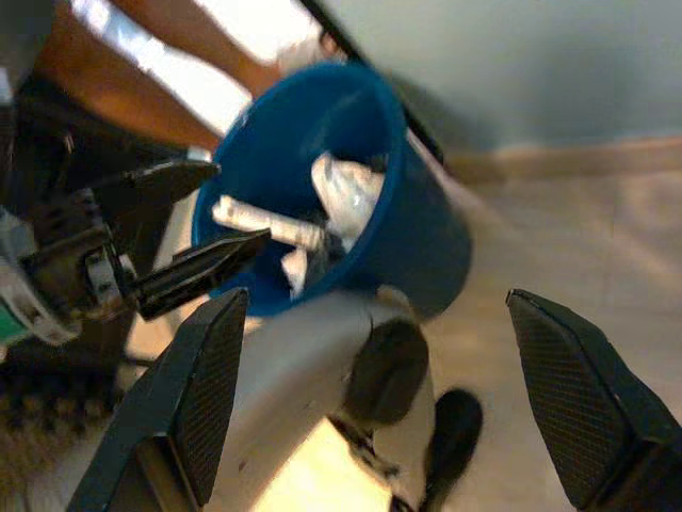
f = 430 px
Ranking the spot at pixel (529,16) and the spot at pixel (301,224) by distance from the camera, which comes out farther?
=> The spot at pixel (301,224).
The spot at pixel (626,18) — depth? (in cm)
=> 35.5cm.
What's the distance to the spot at pixel (619,286) from the camera position? (in cm)
=> 49.3cm.
